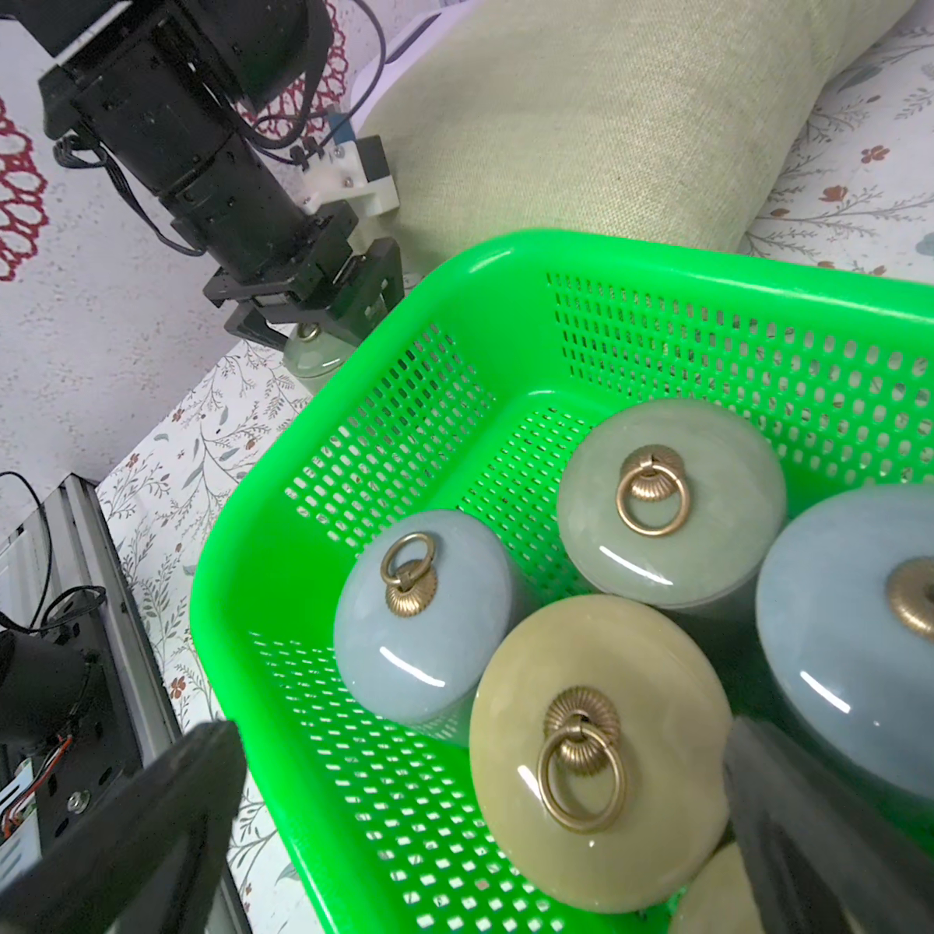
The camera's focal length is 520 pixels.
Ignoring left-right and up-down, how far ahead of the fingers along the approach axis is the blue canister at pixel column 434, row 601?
Something like 9 cm.
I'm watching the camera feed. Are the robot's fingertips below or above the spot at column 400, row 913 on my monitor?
In the photo, the robot's fingertips are above the spot at column 400, row 913.
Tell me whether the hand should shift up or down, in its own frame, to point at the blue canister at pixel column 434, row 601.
It's down in the gripper's frame.
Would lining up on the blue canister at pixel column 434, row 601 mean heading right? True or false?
False
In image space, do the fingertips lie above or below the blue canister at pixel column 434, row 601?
In the 2D image, the fingertips are below the blue canister at pixel column 434, row 601.
